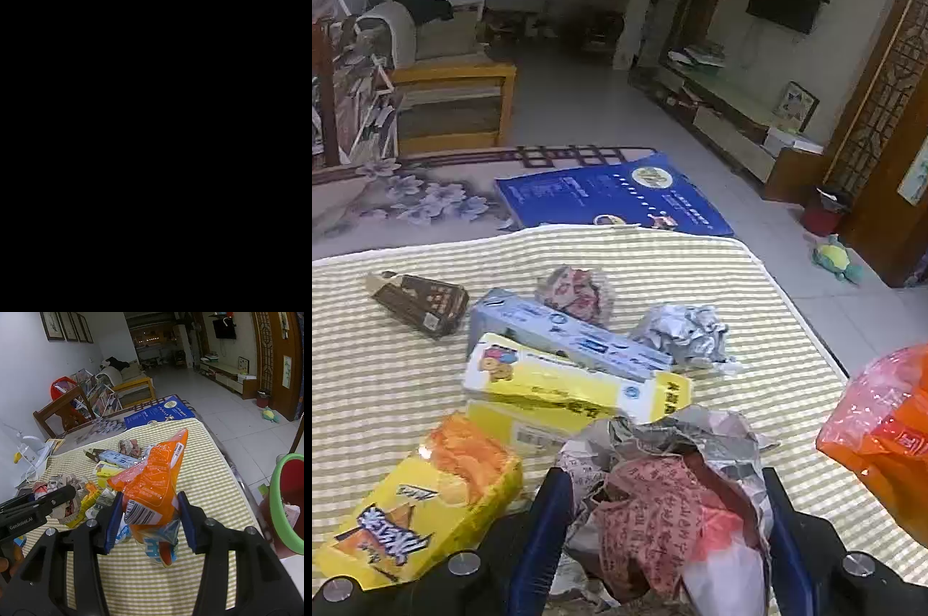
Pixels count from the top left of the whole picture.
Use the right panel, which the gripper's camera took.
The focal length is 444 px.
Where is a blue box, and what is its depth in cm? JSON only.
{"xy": [562, 333], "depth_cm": 29.5}
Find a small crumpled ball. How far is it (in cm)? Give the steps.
Position in the image: (576, 293)
Edges: (570, 315), (583, 268)
Apparent span = √((583 - 570)² + (315 - 268)²) = 49 px
Real span ≈ 3.6 cm
Depth = focal length · real span / apparent span = 444 · 3.6 / 49 = 32.6 cm
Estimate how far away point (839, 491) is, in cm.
32.9
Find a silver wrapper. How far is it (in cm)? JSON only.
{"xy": [687, 336], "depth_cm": 33.1}
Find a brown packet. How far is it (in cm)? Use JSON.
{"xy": [421, 304], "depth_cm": 31.1}
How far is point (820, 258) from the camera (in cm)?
210.8
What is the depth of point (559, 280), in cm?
31.5
